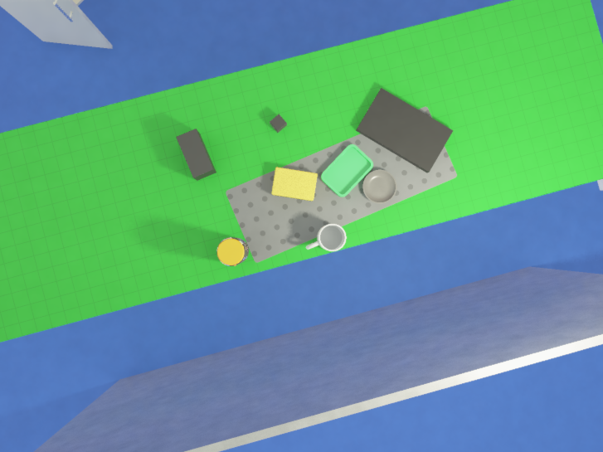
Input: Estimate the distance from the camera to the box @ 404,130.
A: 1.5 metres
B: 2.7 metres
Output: A
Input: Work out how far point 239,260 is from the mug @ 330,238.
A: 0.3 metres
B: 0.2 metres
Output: A
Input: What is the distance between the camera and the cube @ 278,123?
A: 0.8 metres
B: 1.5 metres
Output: B
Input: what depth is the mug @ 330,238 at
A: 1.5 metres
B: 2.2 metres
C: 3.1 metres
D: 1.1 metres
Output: A
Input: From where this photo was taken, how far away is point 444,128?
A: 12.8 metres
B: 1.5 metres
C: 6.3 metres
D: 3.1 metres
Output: B
